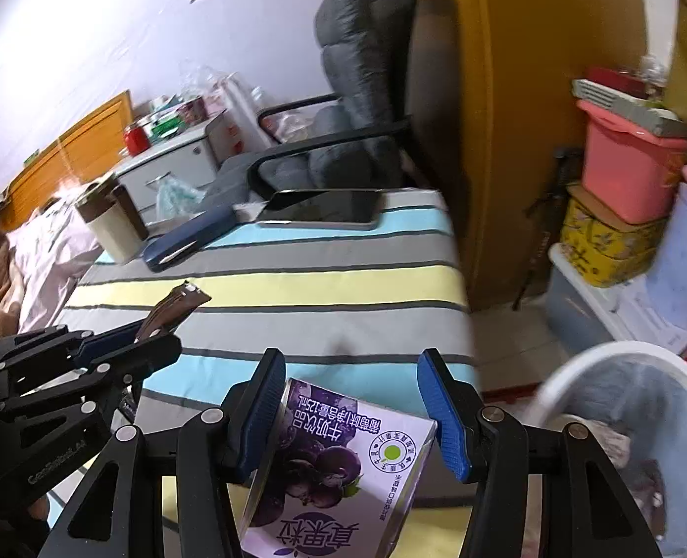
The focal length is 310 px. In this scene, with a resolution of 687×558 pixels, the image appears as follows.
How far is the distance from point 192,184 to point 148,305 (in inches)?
23.34

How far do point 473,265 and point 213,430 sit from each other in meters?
0.714

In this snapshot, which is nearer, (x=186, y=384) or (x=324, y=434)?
(x=324, y=434)

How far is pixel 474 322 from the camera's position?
2.576 ft

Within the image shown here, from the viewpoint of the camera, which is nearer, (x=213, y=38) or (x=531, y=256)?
(x=531, y=256)

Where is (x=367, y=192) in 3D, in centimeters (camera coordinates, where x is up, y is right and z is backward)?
(10.9, 3.0, -37.1)

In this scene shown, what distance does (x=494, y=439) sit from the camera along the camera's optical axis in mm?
63

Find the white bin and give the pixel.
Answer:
[653, 438]

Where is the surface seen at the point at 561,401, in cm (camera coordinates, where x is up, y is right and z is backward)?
(-8.8, 15.6, -16.5)

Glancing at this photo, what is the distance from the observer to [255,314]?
0.266 m

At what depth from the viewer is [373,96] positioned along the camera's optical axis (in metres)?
0.416

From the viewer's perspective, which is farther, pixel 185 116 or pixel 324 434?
pixel 185 116

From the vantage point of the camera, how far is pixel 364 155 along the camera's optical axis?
495 millimetres

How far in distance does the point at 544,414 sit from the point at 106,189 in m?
0.540

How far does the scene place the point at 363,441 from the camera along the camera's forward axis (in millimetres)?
84

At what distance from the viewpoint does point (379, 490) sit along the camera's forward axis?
0.075 meters

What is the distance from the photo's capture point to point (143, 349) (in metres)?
0.120

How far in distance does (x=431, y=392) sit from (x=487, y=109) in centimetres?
52.8
